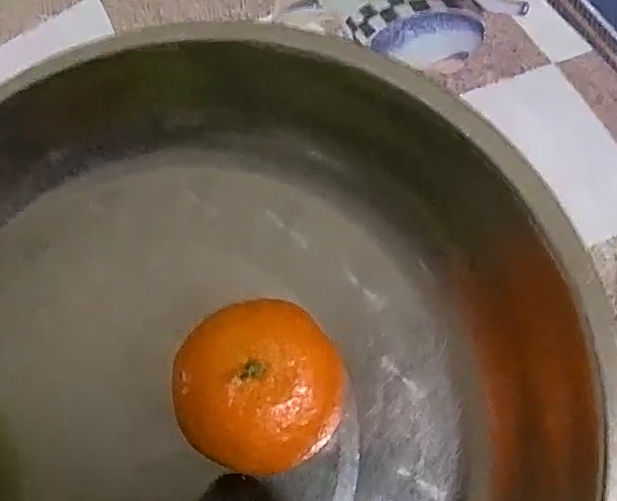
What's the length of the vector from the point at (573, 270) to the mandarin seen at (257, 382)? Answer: 7 cm
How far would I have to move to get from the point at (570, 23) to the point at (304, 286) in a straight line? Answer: 15 cm
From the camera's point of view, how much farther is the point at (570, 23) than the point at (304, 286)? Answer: 3 cm
